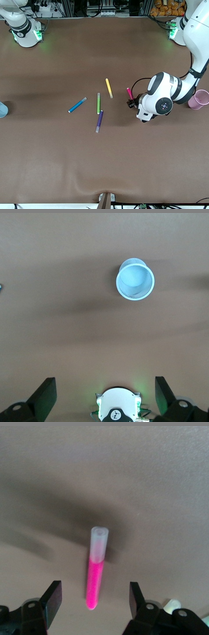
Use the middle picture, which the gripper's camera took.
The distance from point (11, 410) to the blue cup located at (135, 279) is 0.43 meters.
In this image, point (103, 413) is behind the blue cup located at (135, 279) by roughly 0.15 meters.
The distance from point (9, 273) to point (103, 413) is 0.58 meters.
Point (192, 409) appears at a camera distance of 0.10 meters.
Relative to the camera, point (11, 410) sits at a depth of 0.10 meters.
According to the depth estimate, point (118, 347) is 0.60 meters from the camera.
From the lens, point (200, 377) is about 0.62 meters away.
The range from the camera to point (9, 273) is 0.52 meters.
